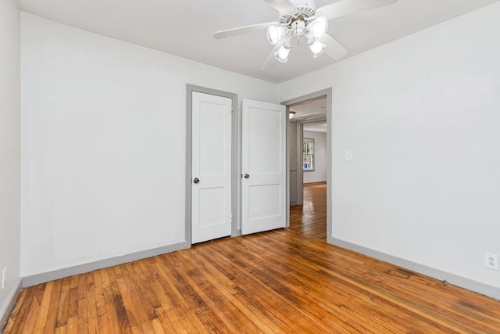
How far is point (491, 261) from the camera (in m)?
2.004
